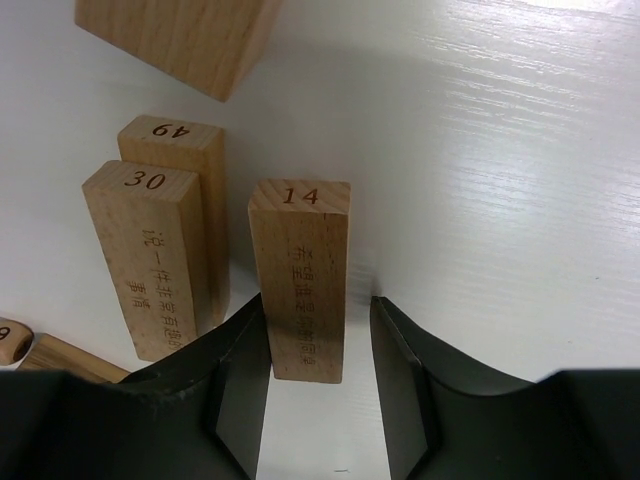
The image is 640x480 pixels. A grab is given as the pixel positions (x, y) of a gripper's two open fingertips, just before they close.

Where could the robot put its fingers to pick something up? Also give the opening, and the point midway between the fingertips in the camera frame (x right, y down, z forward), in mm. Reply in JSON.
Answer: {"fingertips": [[107, 277], [282, 187]], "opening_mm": 82, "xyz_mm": [-48, -2, 131]}

